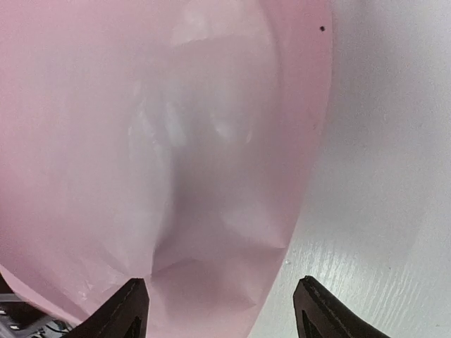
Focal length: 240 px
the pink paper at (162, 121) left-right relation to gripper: Left.
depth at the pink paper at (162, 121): 14.0 centimeters.
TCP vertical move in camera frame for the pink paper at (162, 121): Up.
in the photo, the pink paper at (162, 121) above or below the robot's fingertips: Above.
